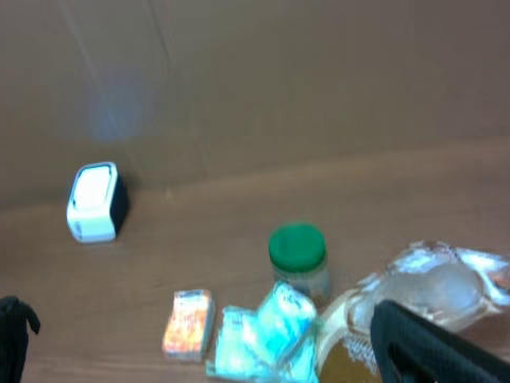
<question>If you reflected this image in a mirror held along its side edge, would the reflection show the scanner at pixel (x=97, y=202) to the right or left of the orange packet at pixel (x=188, y=321)? Return JSON.</question>
<answer>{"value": "right"}</answer>
<question>Which side of the orange packet at pixel (x=188, y=321), right or left in the camera view, faces away from the scanner at pixel (x=97, y=202)? Return JSON.</question>
<answer>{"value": "right"}</answer>
<question>A rangefinder aimed at the scanner at pixel (x=97, y=202) accidentally measured the orange packet at pixel (x=188, y=321) instead. Is the resulting reading for the scanner at pixel (x=97, y=202) too high or too low? Return JSON.</question>
<answer>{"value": "too low"}</answer>
